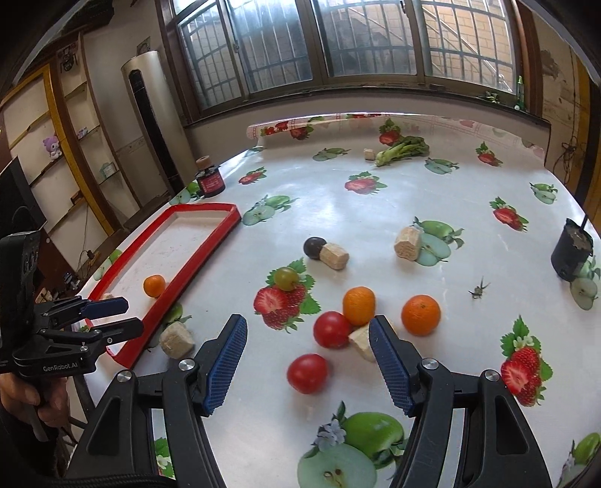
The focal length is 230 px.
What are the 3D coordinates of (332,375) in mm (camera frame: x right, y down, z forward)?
(22, 98, 176)

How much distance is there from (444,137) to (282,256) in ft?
1.692

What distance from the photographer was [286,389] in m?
0.174

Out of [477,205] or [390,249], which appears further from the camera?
[477,205]

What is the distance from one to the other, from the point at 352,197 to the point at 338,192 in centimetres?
3.1

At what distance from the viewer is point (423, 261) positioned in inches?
9.51

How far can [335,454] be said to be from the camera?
0.415 ft

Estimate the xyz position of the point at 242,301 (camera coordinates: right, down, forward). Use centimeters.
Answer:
(-7.2, 4.9, 25.2)

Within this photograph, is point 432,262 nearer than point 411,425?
No

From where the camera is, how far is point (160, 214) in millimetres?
418

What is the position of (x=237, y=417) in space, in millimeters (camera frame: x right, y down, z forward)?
(-60, 137, 158)

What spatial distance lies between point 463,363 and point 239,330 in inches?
7.24

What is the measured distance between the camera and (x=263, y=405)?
16.5cm

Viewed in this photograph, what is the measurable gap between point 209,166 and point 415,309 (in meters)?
0.482

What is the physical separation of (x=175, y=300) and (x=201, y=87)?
2.322 metres

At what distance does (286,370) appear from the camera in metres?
0.186

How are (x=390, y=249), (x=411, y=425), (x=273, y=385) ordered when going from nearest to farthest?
1. (x=411, y=425)
2. (x=273, y=385)
3. (x=390, y=249)

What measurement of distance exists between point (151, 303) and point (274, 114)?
5.029 ft

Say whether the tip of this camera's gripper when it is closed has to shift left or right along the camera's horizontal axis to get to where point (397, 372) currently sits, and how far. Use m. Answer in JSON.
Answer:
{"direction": "right", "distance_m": 0.034}

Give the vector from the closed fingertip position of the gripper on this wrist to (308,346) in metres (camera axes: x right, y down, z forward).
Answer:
(0.000, 0.044, 0.071)

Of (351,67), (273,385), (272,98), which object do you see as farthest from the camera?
(272,98)

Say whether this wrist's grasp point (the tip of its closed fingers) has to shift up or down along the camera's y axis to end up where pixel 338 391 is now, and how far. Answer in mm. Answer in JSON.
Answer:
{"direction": "down", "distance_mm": 71}

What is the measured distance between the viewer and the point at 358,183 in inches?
15.54

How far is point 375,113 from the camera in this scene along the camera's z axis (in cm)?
46.8

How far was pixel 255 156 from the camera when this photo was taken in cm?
63.4

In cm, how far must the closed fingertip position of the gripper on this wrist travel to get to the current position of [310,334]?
8.7

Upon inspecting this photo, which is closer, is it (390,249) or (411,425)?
(411,425)
